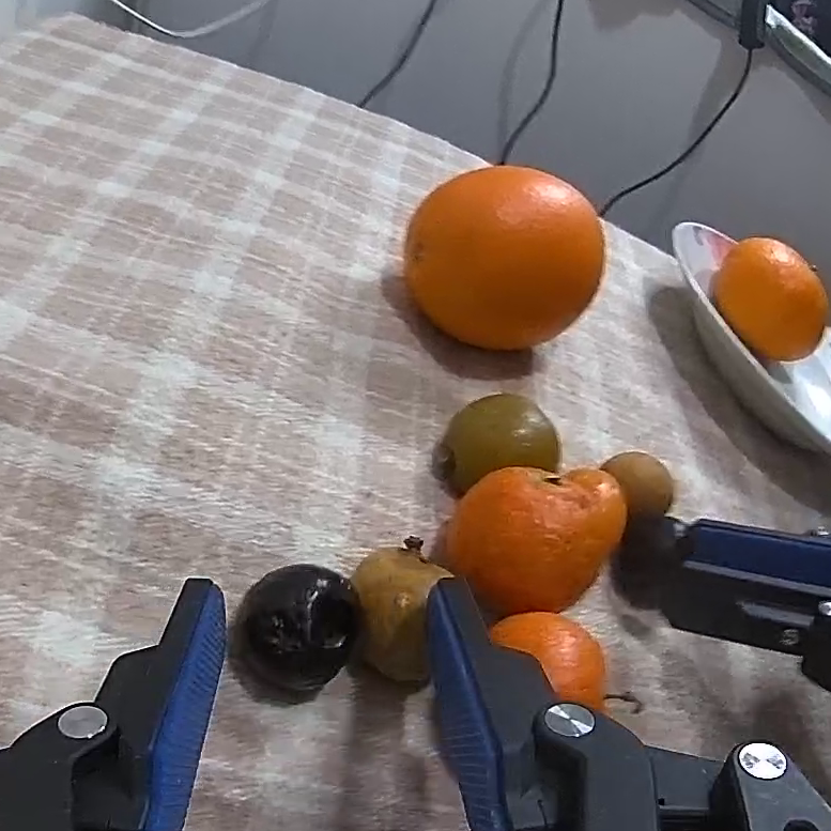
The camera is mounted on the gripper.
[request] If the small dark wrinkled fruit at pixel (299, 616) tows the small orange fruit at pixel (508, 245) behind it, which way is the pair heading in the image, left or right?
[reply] left
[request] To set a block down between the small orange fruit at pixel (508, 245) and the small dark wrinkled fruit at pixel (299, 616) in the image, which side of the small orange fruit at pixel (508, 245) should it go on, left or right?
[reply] left
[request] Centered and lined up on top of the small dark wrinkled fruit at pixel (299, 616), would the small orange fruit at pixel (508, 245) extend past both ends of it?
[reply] yes
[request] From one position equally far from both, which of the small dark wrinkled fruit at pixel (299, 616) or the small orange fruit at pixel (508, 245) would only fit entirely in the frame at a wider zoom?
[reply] the small orange fruit
